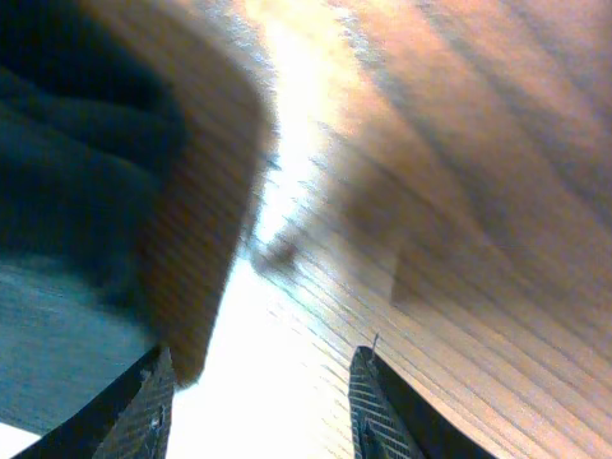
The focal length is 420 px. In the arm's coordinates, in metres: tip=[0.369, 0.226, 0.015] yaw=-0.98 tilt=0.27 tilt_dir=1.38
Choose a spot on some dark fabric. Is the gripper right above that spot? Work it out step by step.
Dark fabric: pixel (21, 126)
Going straight down, the gripper lands at: (279, 329)
Offset right in the picture ≈ -0.060 m
Offset up in the picture ≈ 0.056 m
Picture right, in the arm's axes = (cos(yaw), sin(yaw)) = (cos(-0.98), sin(-0.98)) = (0.557, -0.830)
Picture up, in the arm's axes = (-sin(yaw), cos(yaw)) = (0.830, 0.557)
Move = offset right × picture right + offset up × picture up = -0.060 × (0.557, -0.830) + 0.056 × (0.830, 0.557) = (0.013, 0.081) m
Target = tip + move = (0.369, 0.226) + (0.013, 0.081) = (0.382, 0.307) m
Length of the move = √(0.013² + 0.081²) = 0.082 m
Lined up (within 0.02 m)? 0.082 ≥ 0.02, so no
